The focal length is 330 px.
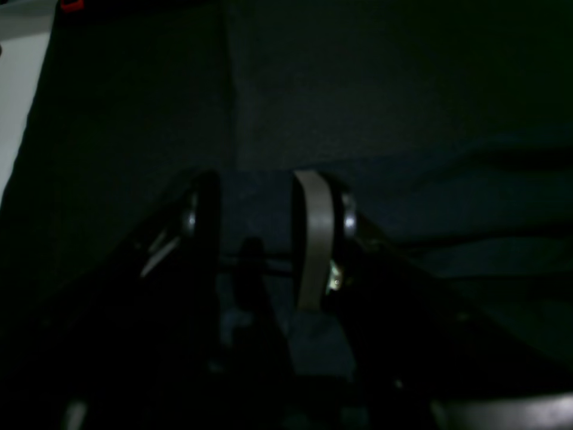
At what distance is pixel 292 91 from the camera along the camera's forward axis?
334 millimetres

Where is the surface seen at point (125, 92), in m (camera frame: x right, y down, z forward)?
(-0.182, -0.139, 0.356)

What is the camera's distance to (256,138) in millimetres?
305

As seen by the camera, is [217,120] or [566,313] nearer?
[566,313]

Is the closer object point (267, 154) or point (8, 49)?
point (267, 154)

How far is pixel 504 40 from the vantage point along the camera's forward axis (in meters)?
0.345

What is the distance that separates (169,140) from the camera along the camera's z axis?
313 mm

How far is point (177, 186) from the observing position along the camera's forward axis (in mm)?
282

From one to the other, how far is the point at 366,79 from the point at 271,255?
8.42 inches

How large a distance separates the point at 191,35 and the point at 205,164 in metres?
0.216

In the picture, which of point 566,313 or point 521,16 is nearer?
point 566,313

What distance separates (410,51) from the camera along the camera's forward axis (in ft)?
1.146

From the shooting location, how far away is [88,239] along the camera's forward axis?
26.3 cm

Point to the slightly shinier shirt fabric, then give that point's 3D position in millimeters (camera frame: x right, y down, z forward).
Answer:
(473,239), at (136, 18, 247)

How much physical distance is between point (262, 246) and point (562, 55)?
345 millimetres

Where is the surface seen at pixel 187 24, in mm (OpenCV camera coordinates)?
(-131, -250, 418)

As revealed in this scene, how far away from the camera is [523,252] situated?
23.5 centimetres

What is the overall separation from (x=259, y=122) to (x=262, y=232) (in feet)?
0.412
